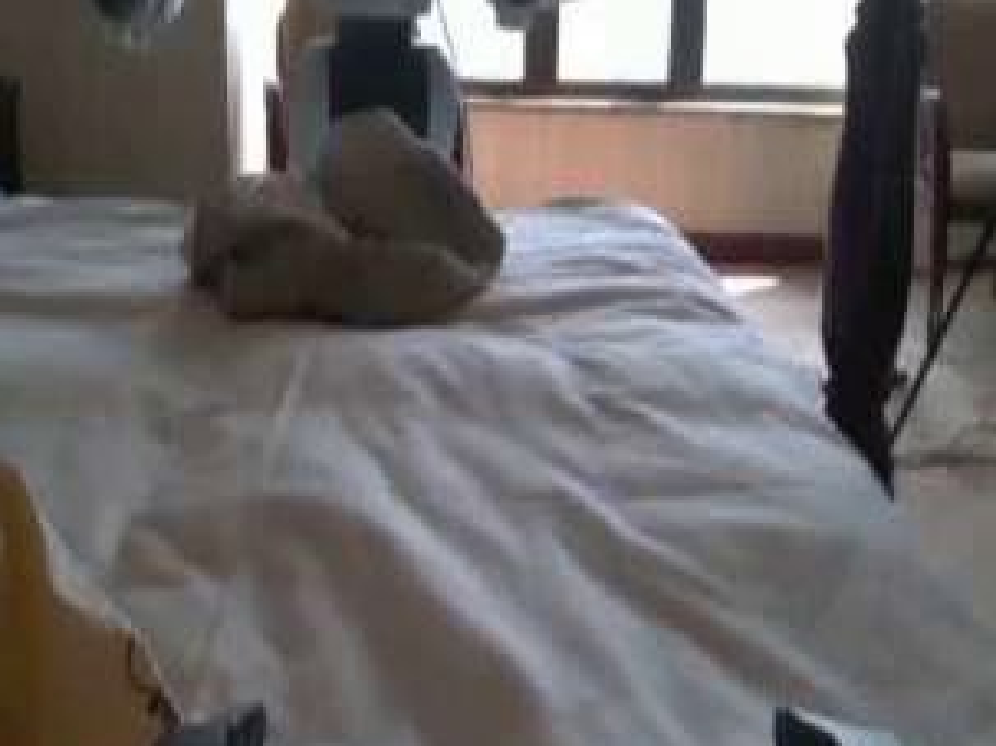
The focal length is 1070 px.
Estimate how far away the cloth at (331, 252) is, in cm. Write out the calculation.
True span ≈ 28.8 cm
Edge pixels: (228, 313), (461, 178)
Span in pixels = √((461 − 228)² + (313 − 178)²) = 269 px
Depth = focal length × true span ÷ span in pixels = 1070 × 28.8 ÷ 269 = 114.6 cm
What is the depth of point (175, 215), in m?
1.525
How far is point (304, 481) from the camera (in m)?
0.679
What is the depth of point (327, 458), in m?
0.709
